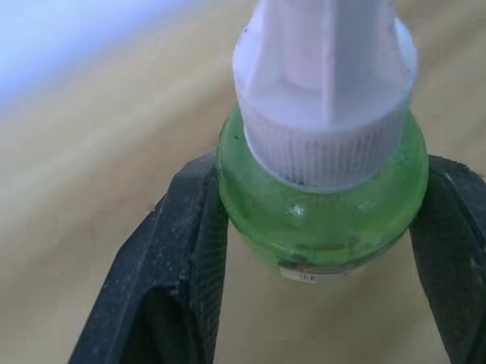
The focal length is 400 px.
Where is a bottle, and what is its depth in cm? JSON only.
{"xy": [325, 163], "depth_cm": 6.0}
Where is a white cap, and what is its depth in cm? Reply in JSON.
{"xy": [329, 125], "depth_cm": 5.6}
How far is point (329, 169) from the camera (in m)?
0.061
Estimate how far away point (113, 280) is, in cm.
6.0
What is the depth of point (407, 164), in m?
0.073
